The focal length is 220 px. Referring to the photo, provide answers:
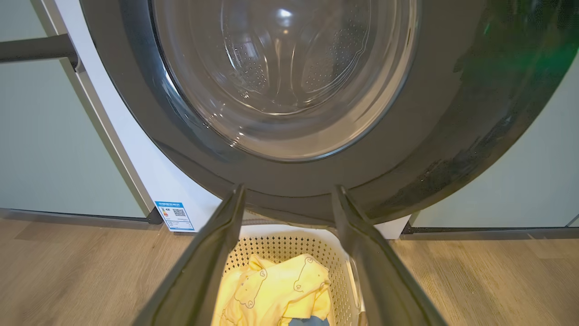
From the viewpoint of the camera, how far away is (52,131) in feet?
1.29

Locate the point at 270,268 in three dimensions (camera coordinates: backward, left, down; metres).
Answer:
(-0.390, 0.033, 0.192)

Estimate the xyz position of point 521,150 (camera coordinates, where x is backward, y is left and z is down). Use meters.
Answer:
(-0.373, -0.409, -0.017)

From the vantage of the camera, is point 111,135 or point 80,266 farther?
point 80,266

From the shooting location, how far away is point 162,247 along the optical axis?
1.909 feet

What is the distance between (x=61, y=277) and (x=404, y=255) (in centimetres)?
85.8

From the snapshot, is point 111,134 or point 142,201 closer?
point 111,134

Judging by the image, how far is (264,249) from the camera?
0.48m

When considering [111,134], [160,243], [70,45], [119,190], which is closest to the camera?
[70,45]

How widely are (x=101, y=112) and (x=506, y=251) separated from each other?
3.175ft

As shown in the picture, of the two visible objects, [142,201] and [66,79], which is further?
[142,201]

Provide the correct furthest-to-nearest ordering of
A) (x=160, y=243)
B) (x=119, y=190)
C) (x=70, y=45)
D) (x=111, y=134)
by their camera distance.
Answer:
(x=160, y=243) > (x=119, y=190) > (x=111, y=134) > (x=70, y=45)

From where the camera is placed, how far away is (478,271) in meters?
0.51

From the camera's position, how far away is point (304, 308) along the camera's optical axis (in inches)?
13.97

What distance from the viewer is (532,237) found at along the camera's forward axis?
581 mm

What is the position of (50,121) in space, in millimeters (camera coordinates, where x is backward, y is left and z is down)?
(-380, 435, -71)

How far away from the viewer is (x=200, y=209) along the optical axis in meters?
0.51

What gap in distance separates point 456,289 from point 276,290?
0.42 m

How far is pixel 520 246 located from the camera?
0.56 meters

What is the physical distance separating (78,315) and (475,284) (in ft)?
2.92

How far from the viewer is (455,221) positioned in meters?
0.50

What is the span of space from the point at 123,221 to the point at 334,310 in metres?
0.64

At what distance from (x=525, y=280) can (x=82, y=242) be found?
1152 millimetres
